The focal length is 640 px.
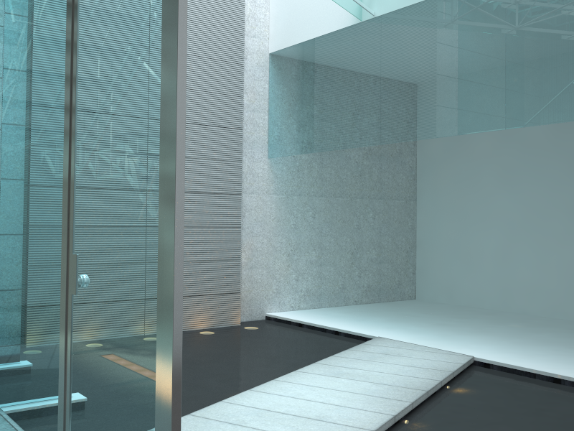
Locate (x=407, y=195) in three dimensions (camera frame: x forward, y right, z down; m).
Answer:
(7.80, 1.45, -0.25)

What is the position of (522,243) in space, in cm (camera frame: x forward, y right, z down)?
(680, 247, 29)

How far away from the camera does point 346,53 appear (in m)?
5.60

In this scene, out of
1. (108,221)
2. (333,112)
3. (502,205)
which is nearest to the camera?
(108,221)

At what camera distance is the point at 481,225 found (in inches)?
283

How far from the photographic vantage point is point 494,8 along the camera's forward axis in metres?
4.46

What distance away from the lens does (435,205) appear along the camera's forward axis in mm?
7682

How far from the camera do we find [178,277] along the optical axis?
1.65 meters

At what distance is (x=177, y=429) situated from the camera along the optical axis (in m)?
1.65

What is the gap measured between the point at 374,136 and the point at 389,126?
169 millimetres

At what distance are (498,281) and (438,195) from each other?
124 centimetres

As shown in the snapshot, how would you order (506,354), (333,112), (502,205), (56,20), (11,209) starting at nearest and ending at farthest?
(56,20)
(11,209)
(506,354)
(333,112)
(502,205)

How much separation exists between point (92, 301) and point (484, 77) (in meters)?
3.40

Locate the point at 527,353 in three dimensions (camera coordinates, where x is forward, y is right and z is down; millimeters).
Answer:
(4724, 1743, 995)

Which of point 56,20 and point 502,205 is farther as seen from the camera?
point 502,205

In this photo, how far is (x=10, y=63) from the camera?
2.96 m

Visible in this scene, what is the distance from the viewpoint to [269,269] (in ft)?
21.3

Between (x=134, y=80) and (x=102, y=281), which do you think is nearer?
(x=134, y=80)

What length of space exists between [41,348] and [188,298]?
3.19 metres

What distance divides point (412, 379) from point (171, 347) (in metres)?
2.51

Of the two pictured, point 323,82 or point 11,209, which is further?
point 323,82

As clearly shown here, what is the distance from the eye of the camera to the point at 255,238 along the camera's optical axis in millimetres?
6375

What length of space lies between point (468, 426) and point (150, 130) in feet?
7.48
